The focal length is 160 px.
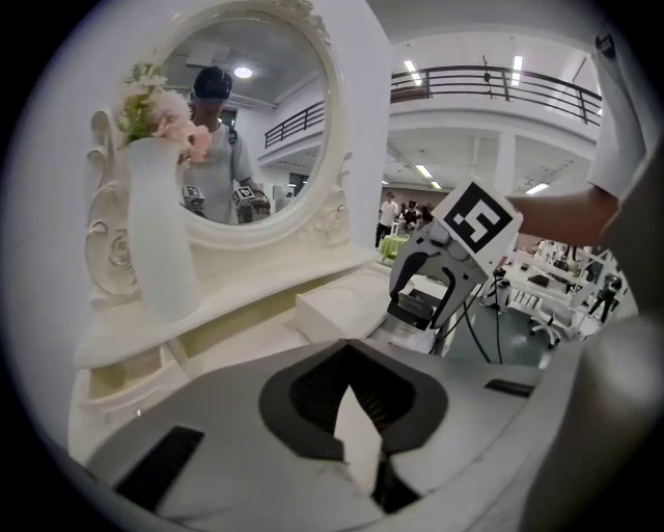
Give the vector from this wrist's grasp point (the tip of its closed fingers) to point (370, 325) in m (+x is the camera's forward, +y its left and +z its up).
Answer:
(0.116, -0.038, -0.044)

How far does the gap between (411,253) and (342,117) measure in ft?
1.499

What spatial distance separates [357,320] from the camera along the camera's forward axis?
235mm

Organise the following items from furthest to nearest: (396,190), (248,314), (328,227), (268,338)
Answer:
1. (396,190)
2. (328,227)
3. (248,314)
4. (268,338)

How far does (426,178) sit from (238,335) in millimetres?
5031

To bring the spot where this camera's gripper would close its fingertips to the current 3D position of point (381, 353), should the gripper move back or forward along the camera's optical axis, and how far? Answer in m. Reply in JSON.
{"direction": "back", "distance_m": 0.029}

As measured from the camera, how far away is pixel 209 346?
215 millimetres

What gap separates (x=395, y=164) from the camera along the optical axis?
3675 mm

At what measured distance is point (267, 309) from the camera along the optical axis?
0.336 m

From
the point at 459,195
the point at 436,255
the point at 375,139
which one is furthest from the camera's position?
the point at 375,139

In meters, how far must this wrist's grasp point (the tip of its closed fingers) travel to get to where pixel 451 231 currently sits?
0.142

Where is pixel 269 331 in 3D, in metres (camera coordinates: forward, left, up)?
(0.277, 0.140, -0.138)

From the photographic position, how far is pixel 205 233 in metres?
0.230

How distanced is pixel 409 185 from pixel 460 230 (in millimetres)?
4879

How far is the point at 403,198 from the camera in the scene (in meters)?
4.194

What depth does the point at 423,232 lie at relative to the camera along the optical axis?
196 mm

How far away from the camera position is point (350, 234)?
58.7 centimetres

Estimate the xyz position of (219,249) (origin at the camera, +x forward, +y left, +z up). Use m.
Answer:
(0.259, 0.234, 0.023)

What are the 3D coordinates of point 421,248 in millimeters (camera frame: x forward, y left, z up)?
(201, -112, 18)

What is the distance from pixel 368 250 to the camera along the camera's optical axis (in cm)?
54.3

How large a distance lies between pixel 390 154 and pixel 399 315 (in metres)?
4.332

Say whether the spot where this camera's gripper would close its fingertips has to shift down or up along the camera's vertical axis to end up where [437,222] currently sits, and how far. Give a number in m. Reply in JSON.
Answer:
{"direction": "up", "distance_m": 0.097}

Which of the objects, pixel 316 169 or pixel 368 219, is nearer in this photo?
pixel 316 169

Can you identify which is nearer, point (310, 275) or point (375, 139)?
point (310, 275)

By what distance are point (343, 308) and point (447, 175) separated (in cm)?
514.1

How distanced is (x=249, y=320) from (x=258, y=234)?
188 mm

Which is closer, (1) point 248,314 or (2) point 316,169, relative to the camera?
(1) point 248,314
